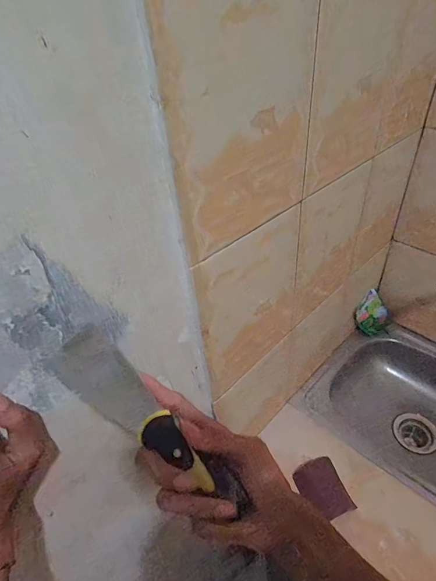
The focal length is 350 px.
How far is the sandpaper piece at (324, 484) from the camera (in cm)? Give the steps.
Edges: (306, 461), (337, 517)
Actual span ≈ 11.9 cm
Apparent span = √((337 − 306)² + (517 − 461)²) = 64 px
Depth = focal length × actual span ÷ apparent span = 350 × 11.9 ÷ 64 = 65.1 cm
